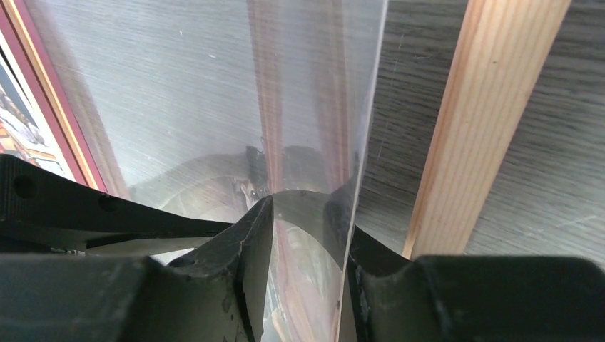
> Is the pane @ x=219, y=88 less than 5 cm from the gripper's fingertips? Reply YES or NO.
NO.
